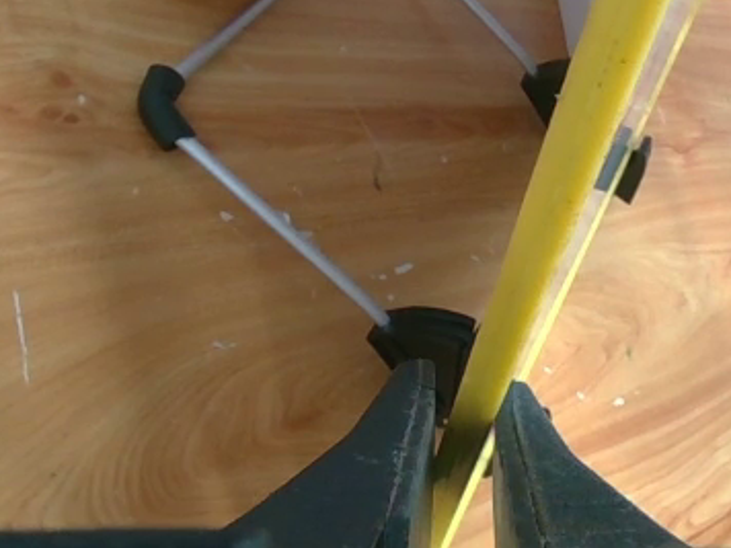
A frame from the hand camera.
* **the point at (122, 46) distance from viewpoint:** 267 millimetres
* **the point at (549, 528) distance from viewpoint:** 81 millimetres
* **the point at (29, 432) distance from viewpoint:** 221 millimetres
